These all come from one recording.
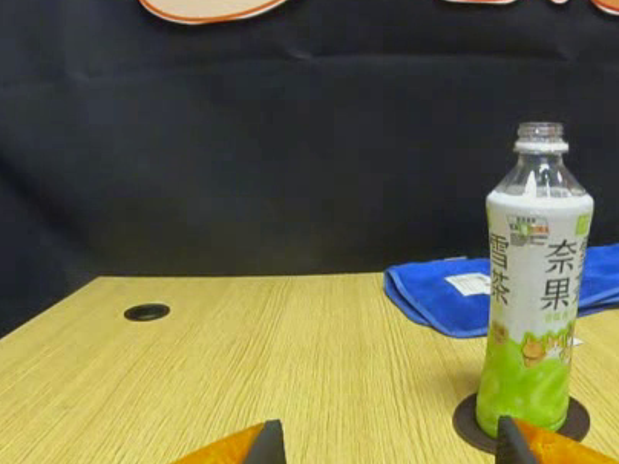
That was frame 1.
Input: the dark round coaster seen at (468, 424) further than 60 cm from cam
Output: no
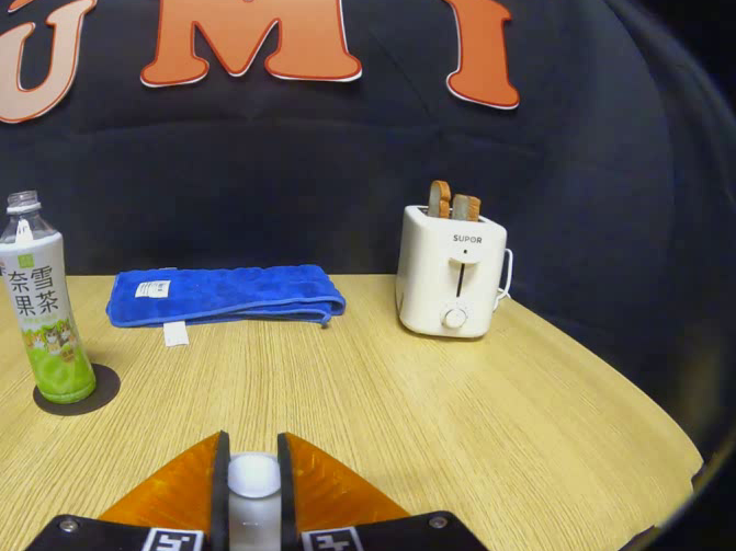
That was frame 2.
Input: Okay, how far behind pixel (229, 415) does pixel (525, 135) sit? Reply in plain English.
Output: With pixel (229, 415) set to zero depth, pixel (525, 135) sits at 40.9 cm.
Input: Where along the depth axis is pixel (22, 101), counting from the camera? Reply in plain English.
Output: Along the camera's viewing axis, pixel (22, 101) is 34.5 cm out.
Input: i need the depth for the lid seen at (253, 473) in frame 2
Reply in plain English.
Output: The distance from the camera to the lid seen at (253, 473) in frame 2 is 10.9 cm.
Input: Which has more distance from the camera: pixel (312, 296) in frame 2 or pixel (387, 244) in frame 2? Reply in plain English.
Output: When pixel (387, 244) in frame 2 and pixel (312, 296) in frame 2 are compared by camera distance, the farther is pixel (387, 244) in frame 2.
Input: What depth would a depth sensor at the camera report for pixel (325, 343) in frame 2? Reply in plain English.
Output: The camera is separated from pixel (325, 343) in frame 2 by 45.3 cm.
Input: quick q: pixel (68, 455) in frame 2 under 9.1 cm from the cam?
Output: no
